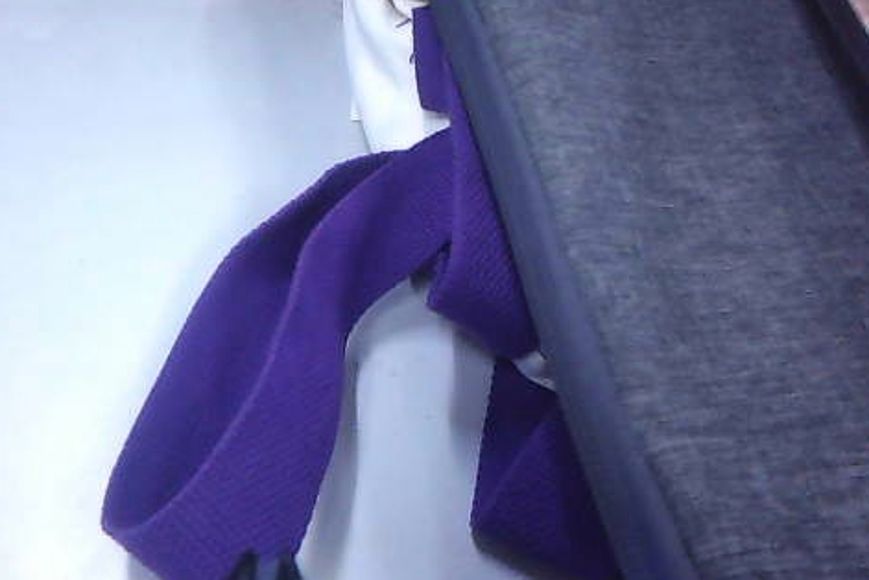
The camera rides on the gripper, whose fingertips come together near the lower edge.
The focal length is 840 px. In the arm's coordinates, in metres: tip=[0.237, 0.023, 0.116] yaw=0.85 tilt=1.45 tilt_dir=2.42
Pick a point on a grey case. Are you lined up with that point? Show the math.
Grey case: pixel (666, 170)
Spot straight below the gripper: below the picture
Gap right in the picture ≈ 0.087 m
Gap up in the picture ≈ 0.124 m
Picture right, in the arm's axes = (cos(yaw), sin(yaw)) = (cos(0.85), sin(0.85)) = (0.660, 0.751)
Picture up, in the arm's axes = (-sin(yaw), cos(yaw)) = (-0.751, 0.660)
Move = gap right × picture right + gap up × picture up = 0.087 × (0.660, 0.751) + 0.124 × (-0.751, 0.660) = (-0.036, 0.147) m
Goal = tip + move = (0.237, 0.023) + (-0.036, 0.147) = (0.201, 0.170) m
Distance to move = √((-0.036)² + 0.147²) = 0.151 m
Lined up (within 0.02 m)? 0.151 ≥ 0.02, so no
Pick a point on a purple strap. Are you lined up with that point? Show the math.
Purple strap: pixel (281, 375)
Spot straight below the gripper: below the picture
Gap right in the picture ≈ -0.007 m
Gap up in the picture ≈ 0.093 m
Picture right, in the arm's axes = (cos(yaw), sin(yaw)) = (cos(0.85), sin(0.85)) = (0.660, 0.751)
Picture up, in the arm's axes = (-sin(yaw), cos(yaw)) = (-0.751, 0.660)
Move = gap right × picture right + gap up × picture up = -0.007 × (0.660, 0.751) + 0.093 × (-0.751, 0.660) = (-0.074, 0.056) m
Goal = tip + move = (0.237, 0.023) + (-0.074, 0.056) = (0.163, 0.079) m
Distance to move = √((-0.074)² + 0.056²) = 0.093 m
Lined up (within 0.02 m)? 0.093 ≥ 0.02, so no
